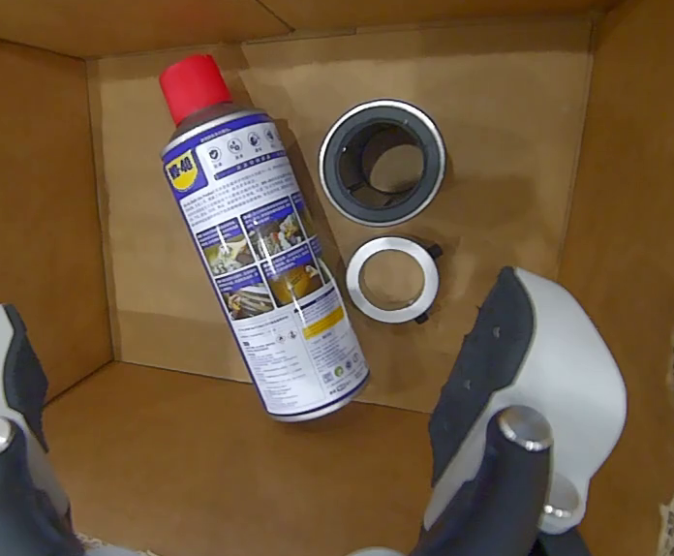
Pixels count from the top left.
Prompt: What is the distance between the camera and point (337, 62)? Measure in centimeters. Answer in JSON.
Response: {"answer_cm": 25.4}

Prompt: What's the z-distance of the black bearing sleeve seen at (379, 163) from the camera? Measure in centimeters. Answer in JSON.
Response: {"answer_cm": 26.2}

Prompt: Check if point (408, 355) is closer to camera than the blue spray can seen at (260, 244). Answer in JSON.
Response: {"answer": false}

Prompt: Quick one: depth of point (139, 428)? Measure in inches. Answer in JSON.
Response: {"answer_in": 10.2}

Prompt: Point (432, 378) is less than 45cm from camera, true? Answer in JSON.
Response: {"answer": true}

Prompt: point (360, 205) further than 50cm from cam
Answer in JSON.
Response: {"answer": false}

